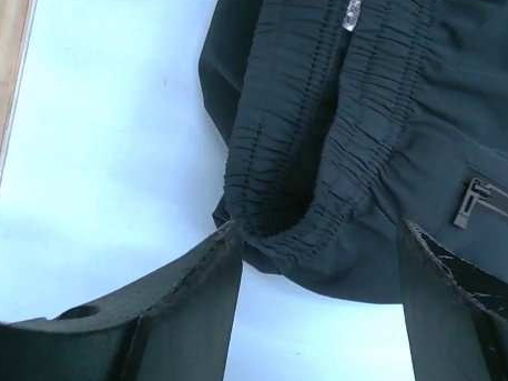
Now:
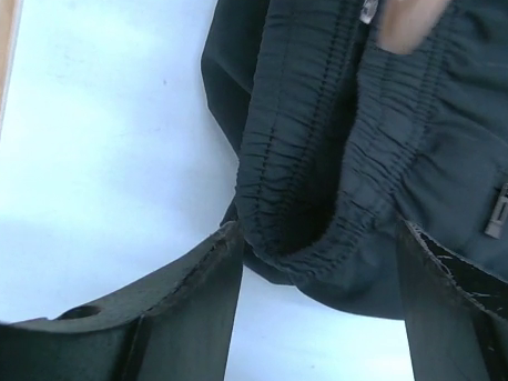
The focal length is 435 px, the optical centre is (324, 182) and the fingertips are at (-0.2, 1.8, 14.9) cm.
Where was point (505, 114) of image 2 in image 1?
[476, 116]
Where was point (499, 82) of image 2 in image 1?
[471, 87]
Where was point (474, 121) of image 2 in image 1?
[446, 122]
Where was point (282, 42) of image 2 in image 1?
[271, 46]
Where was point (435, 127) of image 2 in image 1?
[410, 126]
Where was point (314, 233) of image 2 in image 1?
[294, 218]
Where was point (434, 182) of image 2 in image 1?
[408, 177]
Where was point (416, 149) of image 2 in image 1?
[392, 146]
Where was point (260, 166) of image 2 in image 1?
[247, 158]
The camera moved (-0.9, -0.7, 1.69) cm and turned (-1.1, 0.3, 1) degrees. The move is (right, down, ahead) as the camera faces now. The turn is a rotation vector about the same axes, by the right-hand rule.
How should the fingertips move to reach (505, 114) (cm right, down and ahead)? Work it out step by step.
Same point in image 1: (476, 116)
Lens distortion: small
Without the rotation = (476, 116) rotated by (1.1, -0.3, -1) degrees = (473, 105)
Parallax in x = 473 - 505 = -32 px
Pixels from centre = 473 - 324 = 149 px
Depth = (focal length × move right - pixels from centre × move ahead) / parallax = (435 × (-0.9) - 149 × 1.69) / (-32) = (-391.5 - 251.81) / (-32) = -643.31 / (-32) = 20.1 cm
Right of the camera = (x - centre x) × depth / focal length = (505 - 324) × 20.1 / 435 = 8.4 cm
Down from the camera = (y - centre y) × depth / focal length = (114 - 182) × 20.1 / 435 = -3.1 cm
Offset = (right, down, depth) - fingertips = (8.4, -3.1, 20.1) - (-0.2, 1.8, 14.9) = (8.6, -4.9, 5.2) cm
Between the fingers? no
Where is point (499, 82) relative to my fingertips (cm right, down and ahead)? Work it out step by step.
Same point in image 1: (471, 87)
Lens distortion: small
Without the rotation = (471, 87) rotated by (1.1, -0.3, -1) degrees = (467, 76)
Parallax in x = 467 - 499 = -32 px
Pixels from centre = 467 - 324 = 143 px
Depth = (focal length × move right - pixels from centre × move ahead) / parallax = (435 × (-0.9) - 143 × 1.69) / (-32) = (-391.5 - 241.67) / (-32) = -633.17 / (-32) = 19.8 cm
Right of the camera = (x - centre x) × depth / focal length = (499 - 324) × 19.8 / 435 = 8.0 cm
Down from the camera = (y - centre y) × depth / focal length = (82 - 182) × 19.8 / 435 = -4.6 cm
Offset = (right, down, depth) - fingertips = (8.0, -4.6, 19.8) - (-0.2, 1.8, 14.9) = (8.2, -6.4, 4.9) cm
Between the fingers? no
